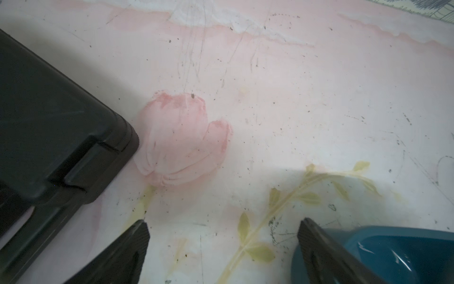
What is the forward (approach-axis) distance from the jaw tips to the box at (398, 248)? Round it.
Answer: 4 centimeters.
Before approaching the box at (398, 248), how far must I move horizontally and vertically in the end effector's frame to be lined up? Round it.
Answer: Right 19 centimeters, then down 9 centimeters.
